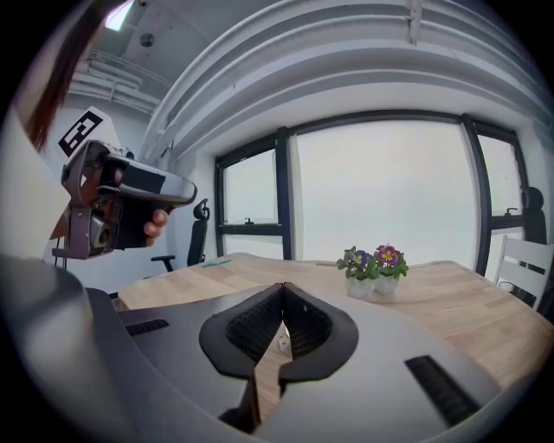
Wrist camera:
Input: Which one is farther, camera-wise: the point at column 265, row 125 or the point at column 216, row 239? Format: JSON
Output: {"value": "point at column 216, row 239"}
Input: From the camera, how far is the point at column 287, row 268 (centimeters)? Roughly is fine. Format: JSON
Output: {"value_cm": 63}
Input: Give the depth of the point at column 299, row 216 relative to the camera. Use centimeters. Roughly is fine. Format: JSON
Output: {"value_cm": 111}
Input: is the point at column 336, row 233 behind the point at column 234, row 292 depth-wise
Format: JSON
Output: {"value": true}
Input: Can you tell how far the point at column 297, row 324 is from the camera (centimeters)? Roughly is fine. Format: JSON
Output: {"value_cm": 8}
